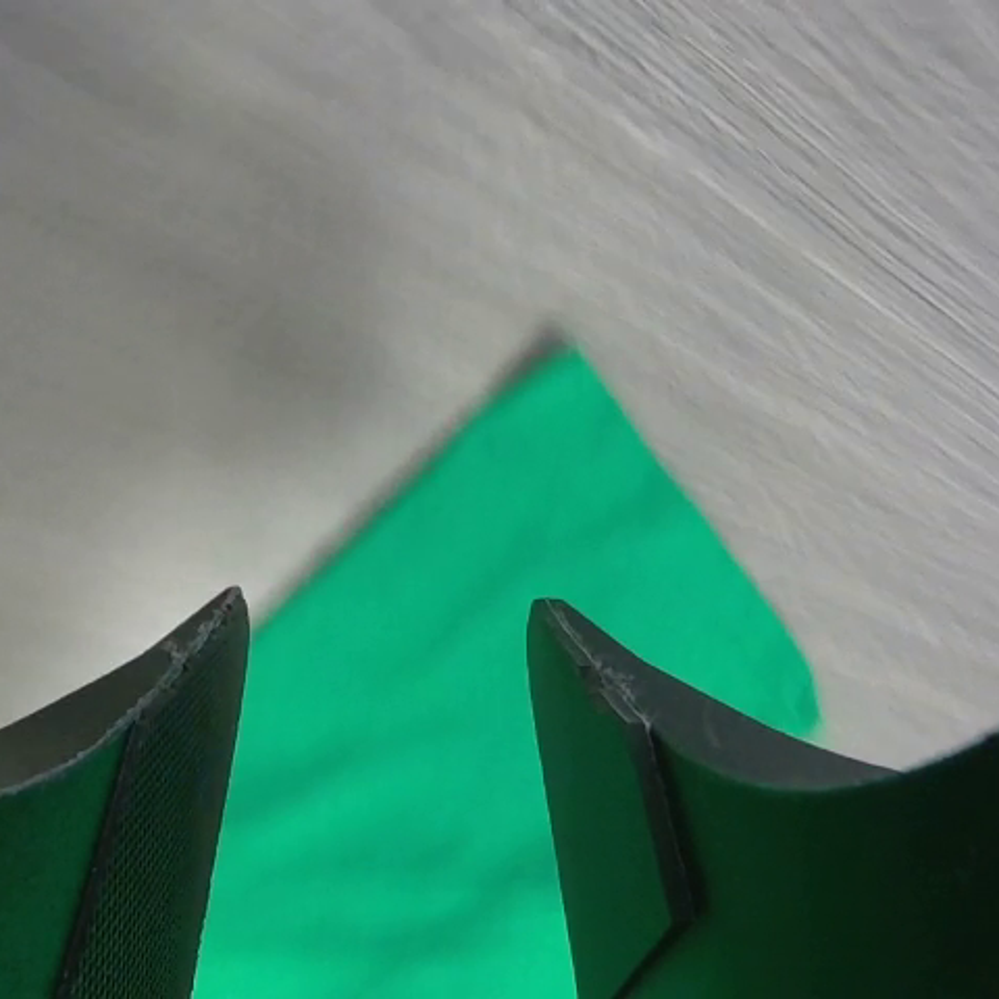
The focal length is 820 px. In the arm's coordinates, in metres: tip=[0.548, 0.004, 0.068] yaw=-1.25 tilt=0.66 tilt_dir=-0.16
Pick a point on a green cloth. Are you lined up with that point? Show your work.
Green cloth: at (383, 868)
Spot straight below the gripper: (328, 527)
Gap right in the picture ≈ 0.014 m
Gap up in the picture ≈ -0.105 m
Picture right, in the arm's axes = (cos(yaw), sin(yaw)) = (cos(-1.25), sin(-1.25)) = (0.315, -0.949)
Picture up, in the arm's axes = (-sin(yaw), cos(yaw)) = (0.949, 0.315)
Move = gap right × picture right + gap up × picture up = 0.014 × (0.315, -0.949) + (-0.105) × (0.949, 0.315) = (-0.095, -0.046) m
Target = tip + move = (0.548, 0.004) + (-0.095, -0.046) = (0.453, -0.042) m
Distance to move = √((-0.095)² + (-0.046)²) = 0.106 m
Lined up (within 0.02 m)? 0.106 ≥ 0.02, so no
